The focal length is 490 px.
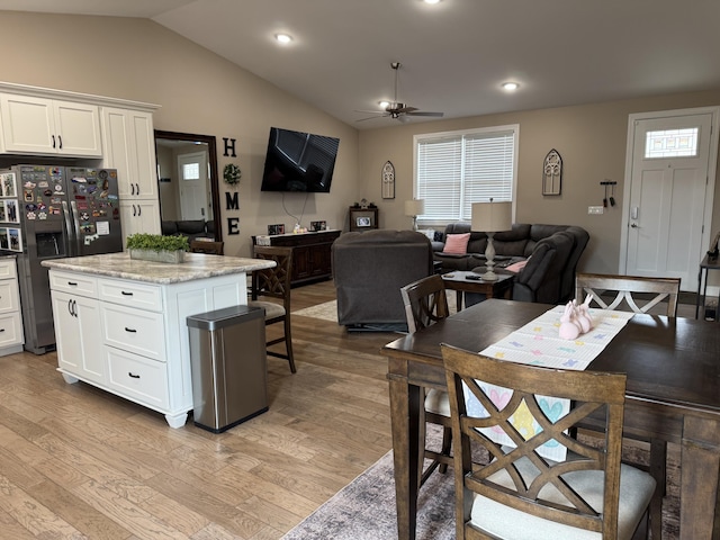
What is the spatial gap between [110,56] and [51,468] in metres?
4.72

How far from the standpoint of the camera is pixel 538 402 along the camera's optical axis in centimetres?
125

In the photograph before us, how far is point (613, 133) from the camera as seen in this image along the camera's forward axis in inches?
269

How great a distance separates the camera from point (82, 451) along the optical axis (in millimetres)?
2666

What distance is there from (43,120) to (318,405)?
3729 mm

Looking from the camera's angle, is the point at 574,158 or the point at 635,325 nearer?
the point at 635,325

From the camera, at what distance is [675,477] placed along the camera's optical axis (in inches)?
89.7

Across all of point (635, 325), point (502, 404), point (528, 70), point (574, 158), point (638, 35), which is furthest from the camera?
point (574, 158)

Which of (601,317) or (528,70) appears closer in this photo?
(601,317)

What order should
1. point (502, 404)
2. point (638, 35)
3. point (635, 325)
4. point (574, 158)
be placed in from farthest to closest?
point (574, 158) > point (638, 35) > point (635, 325) > point (502, 404)

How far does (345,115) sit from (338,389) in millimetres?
6175

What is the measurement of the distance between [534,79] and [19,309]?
6354mm

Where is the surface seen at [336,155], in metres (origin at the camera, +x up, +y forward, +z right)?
(2.04, 8.66, -0.41)

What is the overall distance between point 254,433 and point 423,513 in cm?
118

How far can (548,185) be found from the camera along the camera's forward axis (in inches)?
292

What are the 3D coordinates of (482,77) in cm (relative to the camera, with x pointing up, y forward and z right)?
(253, 637, 160)

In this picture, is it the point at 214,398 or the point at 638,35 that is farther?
the point at 638,35

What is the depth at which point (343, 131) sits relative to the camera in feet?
29.3

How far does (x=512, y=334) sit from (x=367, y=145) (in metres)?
7.88

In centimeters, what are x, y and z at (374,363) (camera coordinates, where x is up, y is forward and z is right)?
(-77, 400, 12)

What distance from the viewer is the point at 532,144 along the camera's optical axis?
24.6 ft

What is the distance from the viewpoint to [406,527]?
1.79 m

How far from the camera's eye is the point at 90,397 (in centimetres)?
340
